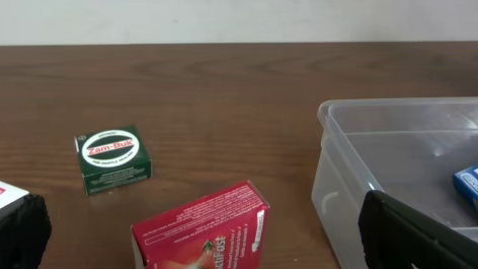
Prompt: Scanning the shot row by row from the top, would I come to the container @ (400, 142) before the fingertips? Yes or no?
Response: Yes.

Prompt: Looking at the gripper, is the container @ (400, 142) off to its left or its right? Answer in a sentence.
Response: To center on the container @ (400, 142), the arm must translate right.

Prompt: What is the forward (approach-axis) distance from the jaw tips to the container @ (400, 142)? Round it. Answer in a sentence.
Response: The forward distance from the fingertips along the approach axis to the container @ (400, 142) is 17 centimetres.

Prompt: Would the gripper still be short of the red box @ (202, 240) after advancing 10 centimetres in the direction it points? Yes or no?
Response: No.

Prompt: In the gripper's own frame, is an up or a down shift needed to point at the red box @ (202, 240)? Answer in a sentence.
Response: To aim directly at the red box @ (202, 240), the end effector must shift, in its own frame, down.

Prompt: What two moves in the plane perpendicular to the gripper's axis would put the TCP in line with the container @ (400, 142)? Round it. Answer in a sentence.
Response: Aligning the claw with the container @ (400, 142) in the gripper's frame takes 18 centimetres right and 10 centimetres down.

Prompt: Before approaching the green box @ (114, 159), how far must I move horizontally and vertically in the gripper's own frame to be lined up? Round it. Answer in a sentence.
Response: In the gripper's frame, pointing the fingers straight at the green box @ (114, 159) calls for a shift of 8 centimetres left and 12 centimetres down.

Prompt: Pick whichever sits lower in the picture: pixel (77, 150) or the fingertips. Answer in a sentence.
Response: The fingertips are lower in the picture.

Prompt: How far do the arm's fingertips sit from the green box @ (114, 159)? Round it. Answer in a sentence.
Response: The green box @ (114, 159) is located 23 centimetres from the end effector's fingertips.

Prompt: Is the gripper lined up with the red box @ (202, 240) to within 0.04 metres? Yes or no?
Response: No.

